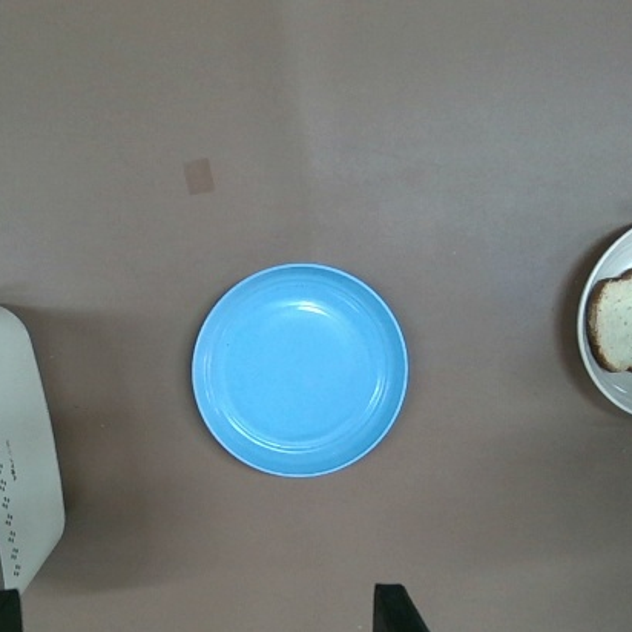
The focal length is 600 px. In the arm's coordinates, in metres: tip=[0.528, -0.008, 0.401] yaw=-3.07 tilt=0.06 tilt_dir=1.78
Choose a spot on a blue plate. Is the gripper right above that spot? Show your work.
Blue plate: pixel (299, 368)
Where the gripper would land: (225, 376)
Offset right in the image ≈ 0.071 m
Offset up in the image ≈ 0.005 m
Image right, in the arm's axes = (cos(yaw), sin(yaw)) = (cos(-3.07), sin(-3.07)) = (-0.997, -0.072)
Image up, in the arm's axes = (-sin(yaw), cos(yaw)) = (0.072, -0.997)
Move = offset right * image right + offset up * image up = 0.071 * (-0.997, -0.072) + 0.005 * (0.072, -0.997) = (-0.070, -0.010) m
New position = tip + move = (0.528, -0.008) + (-0.070, -0.010) = (0.458, -0.018) m
Length of the move = sqrt((-0.070)^2 + (-0.010)^2) = 0.071 m
Lined up (within 0.02 m)? 0.071 >= 0.02, so no
